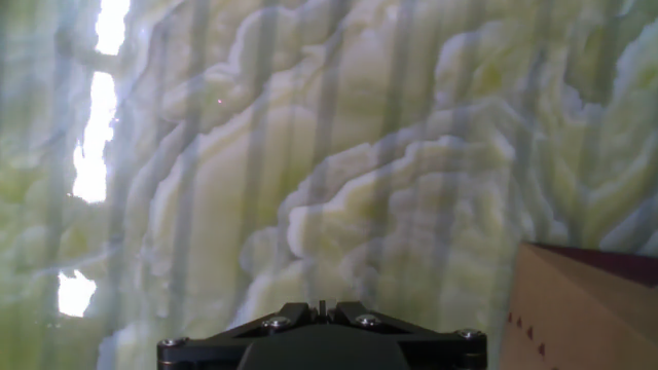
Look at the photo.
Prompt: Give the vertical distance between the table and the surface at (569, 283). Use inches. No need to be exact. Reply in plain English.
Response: Its height is 3 inches.

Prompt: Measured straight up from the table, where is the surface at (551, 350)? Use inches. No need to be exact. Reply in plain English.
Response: Its height is 3 inches.

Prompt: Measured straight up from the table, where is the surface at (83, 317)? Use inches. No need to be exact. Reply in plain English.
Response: Its height is 0 inches.

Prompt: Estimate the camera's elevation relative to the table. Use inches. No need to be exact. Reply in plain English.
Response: The camera is at 11 inches.

